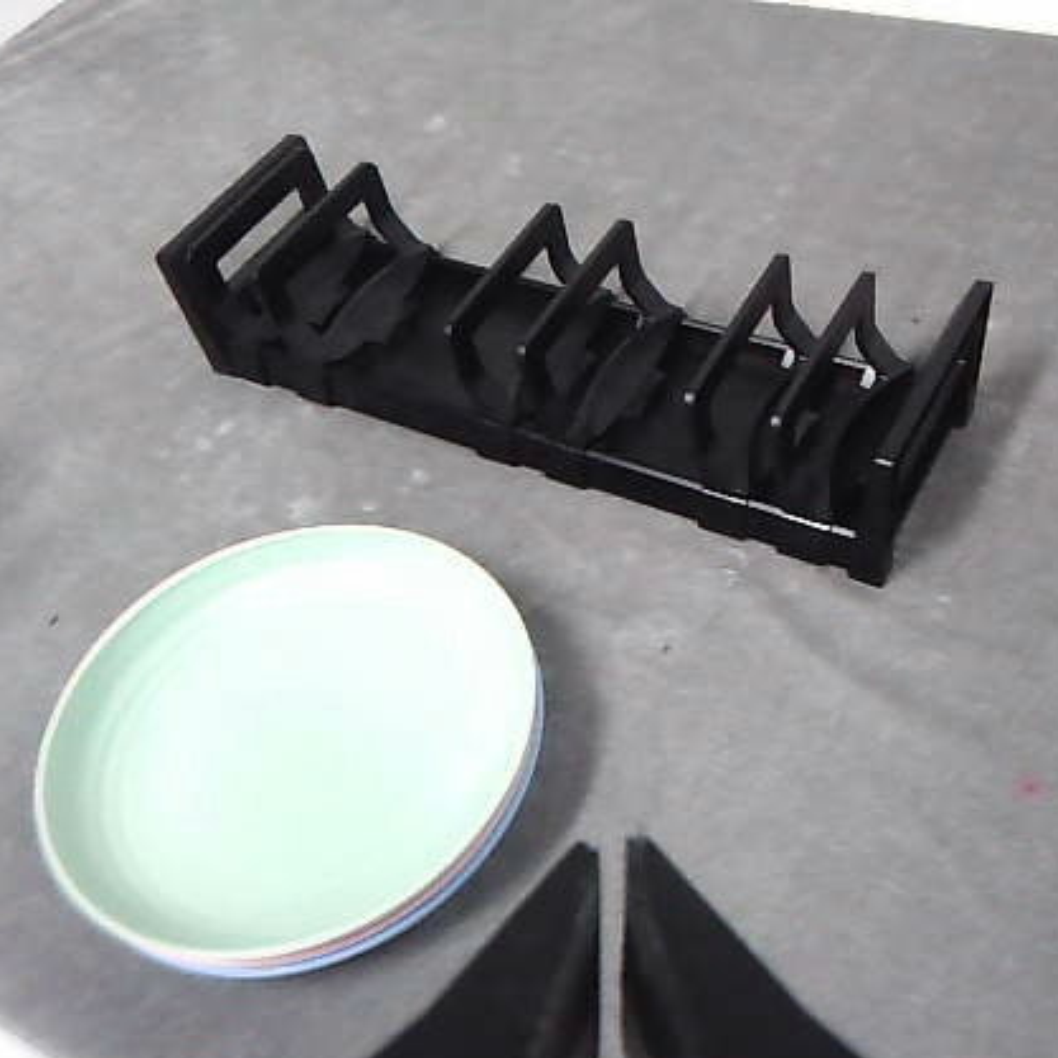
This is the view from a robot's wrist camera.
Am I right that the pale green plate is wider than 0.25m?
no

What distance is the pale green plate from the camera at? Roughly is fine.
approximately 0.49m

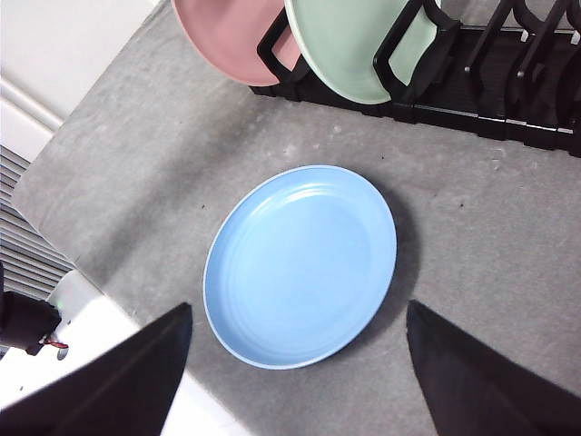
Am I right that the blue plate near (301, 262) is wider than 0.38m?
no

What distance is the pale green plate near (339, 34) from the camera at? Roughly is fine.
approximately 0.38m

